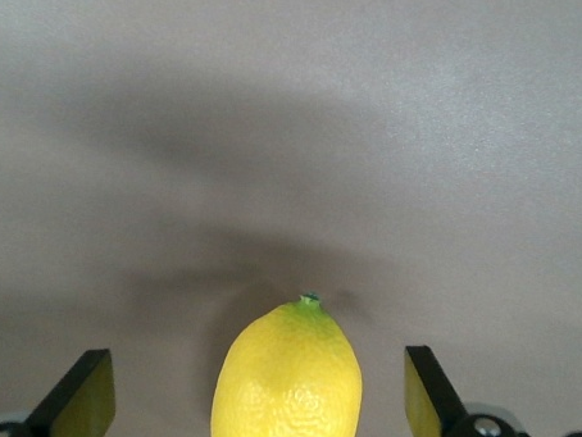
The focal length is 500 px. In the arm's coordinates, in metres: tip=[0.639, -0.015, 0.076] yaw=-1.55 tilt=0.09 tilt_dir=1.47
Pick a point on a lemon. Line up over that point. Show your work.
Lemon: at (287, 388)
Spot straight below the gripper: (271, 318)
Offset right in the image ~ 0.008 m
Offset up in the image ~ -0.016 m
Image right, in the arm's axes = (cos(yaw), sin(yaw)) = (cos(-1.55), sin(-1.55)) = (0.021, -1.000)
Image up, in the arm's axes = (-sin(yaw), cos(yaw)) = (1.000, 0.021)
Move = offset right * image right + offset up * image up = 0.008 * (0.021, -1.000) + (-0.016) * (1.000, 0.021) = (-0.016, -0.008) m
Target = tip + move = (0.639, -0.015) + (-0.016, -0.008) = (0.623, -0.023) m
Length of the move = sqrt((-0.016)**2 + (-0.008)**2) = 0.018 m
Lined up already (within 0.02 m)? 0.018 < 0.02, so yes
